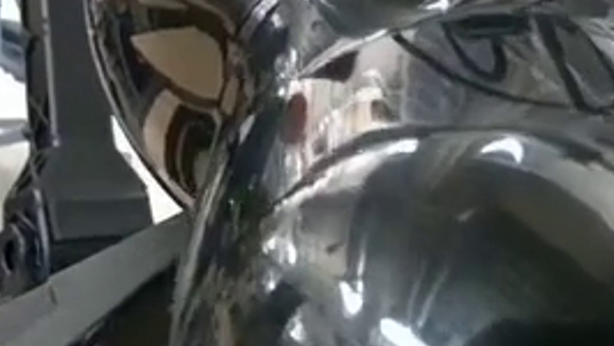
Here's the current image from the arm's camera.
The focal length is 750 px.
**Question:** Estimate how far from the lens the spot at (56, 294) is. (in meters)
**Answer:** Roughly 0.078 meters from the viewpoint.

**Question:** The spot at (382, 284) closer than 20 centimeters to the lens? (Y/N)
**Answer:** Y

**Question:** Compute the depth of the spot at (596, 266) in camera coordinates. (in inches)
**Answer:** It's roughly 2.5 inches from the lens.

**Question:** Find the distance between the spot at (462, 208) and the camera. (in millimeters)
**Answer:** 67 millimeters, roughly.

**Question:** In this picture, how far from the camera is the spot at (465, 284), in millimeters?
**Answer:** Around 65 millimeters.

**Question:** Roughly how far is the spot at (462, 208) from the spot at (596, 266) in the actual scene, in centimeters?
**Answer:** Around 1.3 centimeters.

